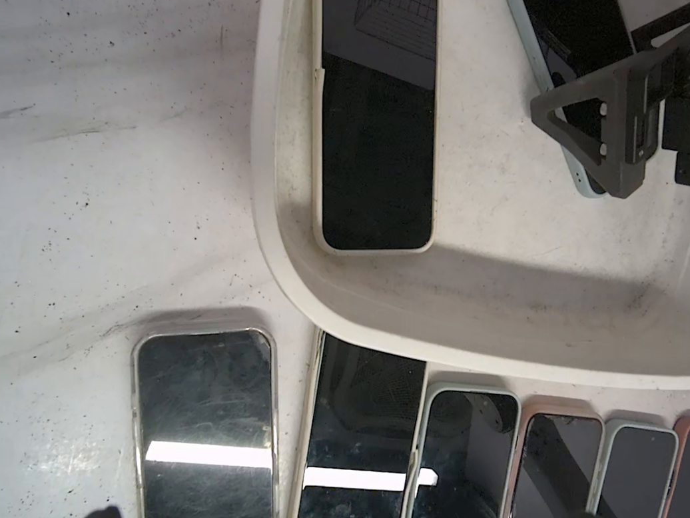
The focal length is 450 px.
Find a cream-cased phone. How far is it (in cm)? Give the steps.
Pixel: (375, 102)
Endpoints: (321, 104), (434, 105)
Apparent span = sqrt((434 - 321)**2 + (105 - 104)**2) = 113 px
Real span ~ 6.8 cm
Depth = focal length * real span / apparent span = 450 * 6.8 / 113 = 27.1 cm
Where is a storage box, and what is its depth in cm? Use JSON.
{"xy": [513, 367], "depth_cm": 21.9}
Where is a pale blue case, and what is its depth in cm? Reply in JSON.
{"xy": [566, 5], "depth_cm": 28.9}
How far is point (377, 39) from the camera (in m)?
0.254
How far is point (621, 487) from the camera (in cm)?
35.7
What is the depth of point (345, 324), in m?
0.191
